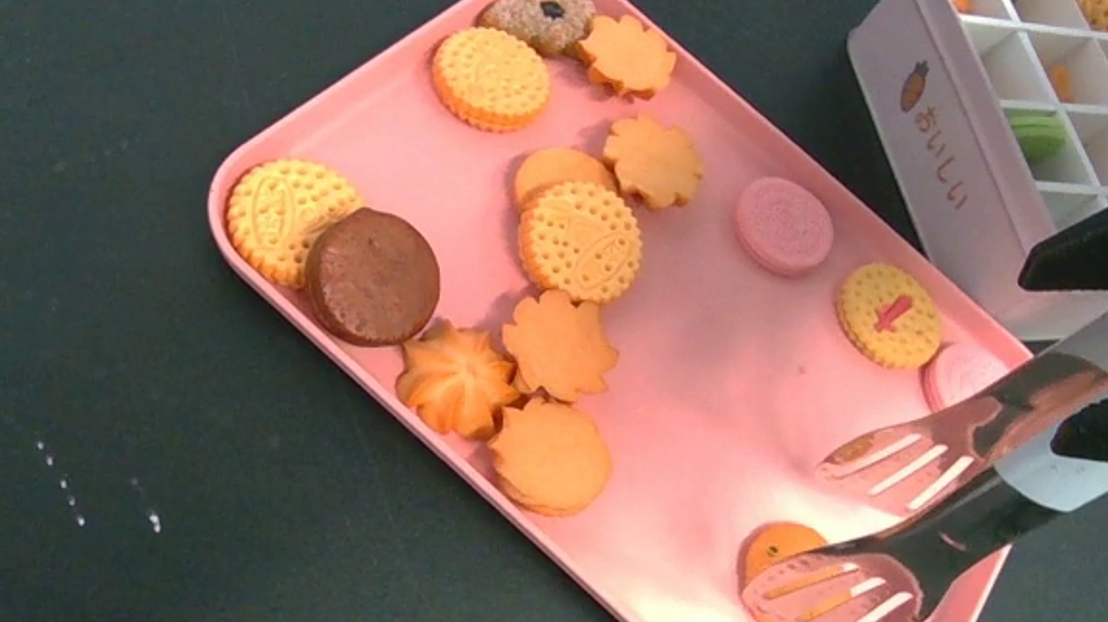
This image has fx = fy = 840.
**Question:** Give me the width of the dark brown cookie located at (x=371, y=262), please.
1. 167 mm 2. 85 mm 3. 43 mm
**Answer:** 3. 43 mm

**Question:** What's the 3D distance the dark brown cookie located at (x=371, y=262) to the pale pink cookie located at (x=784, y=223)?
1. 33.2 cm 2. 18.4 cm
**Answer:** 2. 18.4 cm

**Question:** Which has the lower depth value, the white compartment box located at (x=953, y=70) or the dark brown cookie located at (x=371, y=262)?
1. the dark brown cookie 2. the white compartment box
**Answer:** 1. the dark brown cookie

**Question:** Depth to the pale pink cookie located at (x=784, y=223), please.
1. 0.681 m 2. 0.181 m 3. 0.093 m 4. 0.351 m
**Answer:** 4. 0.351 m

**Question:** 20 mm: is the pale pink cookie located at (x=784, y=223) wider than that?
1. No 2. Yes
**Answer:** 2. Yes

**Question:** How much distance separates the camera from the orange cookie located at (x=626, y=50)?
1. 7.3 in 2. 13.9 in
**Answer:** 2. 13.9 in

